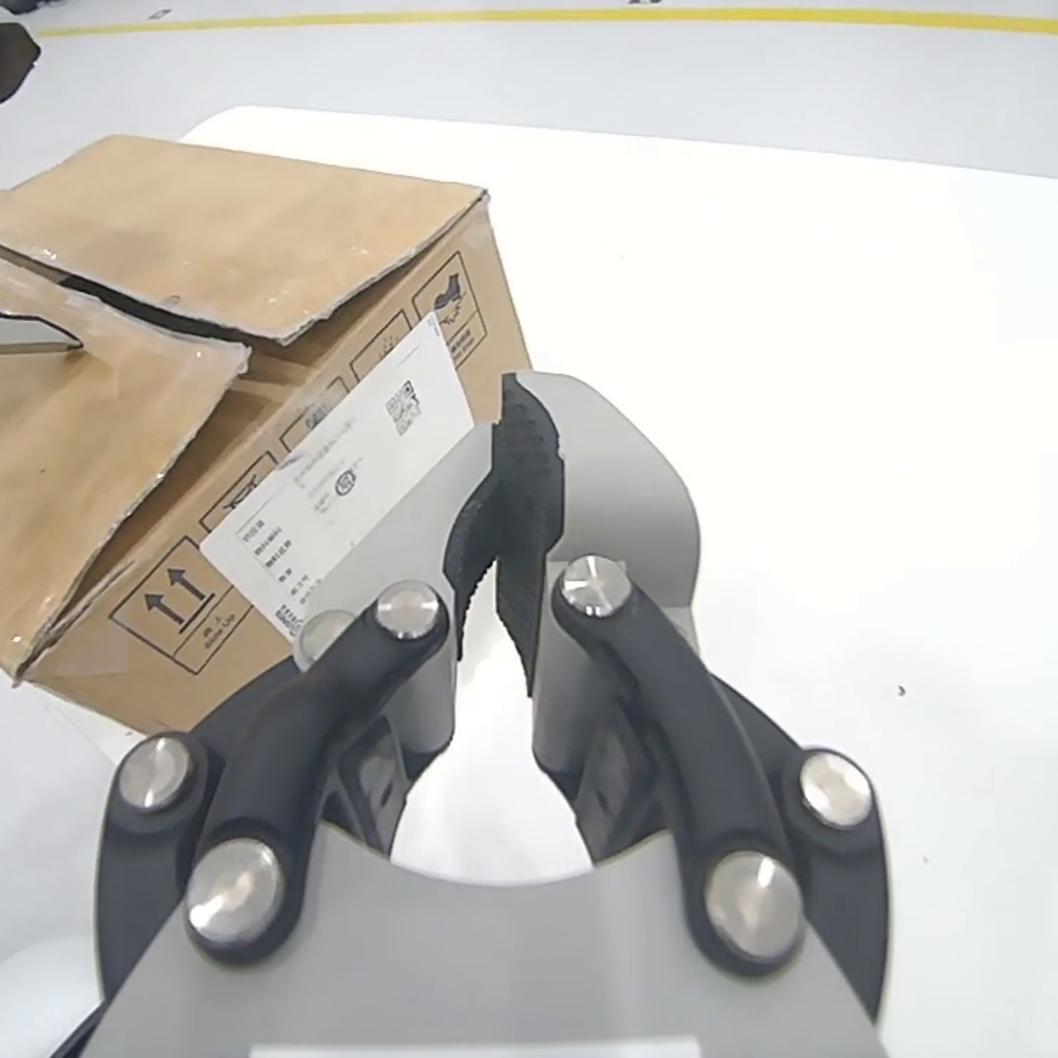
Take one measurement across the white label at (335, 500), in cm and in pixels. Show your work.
True size: about 12.6 cm
Opposite edges: (244, 595), (456, 377)
Size in pixels = sqrt((456 - 244)^2 + (595 - 377)^2) = 304 px
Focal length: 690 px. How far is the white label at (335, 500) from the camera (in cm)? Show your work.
Depth = focal length * true size / size in pixels = 690 * 12.6 / 304 = 28.6 cm
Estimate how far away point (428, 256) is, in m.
0.277
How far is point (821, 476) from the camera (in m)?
0.353
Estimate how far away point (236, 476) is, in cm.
23.4
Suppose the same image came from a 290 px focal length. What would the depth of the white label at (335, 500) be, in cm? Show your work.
Depth = focal length * true size / size in pixels = 290 * 12.6 / 304 = 12.0 cm
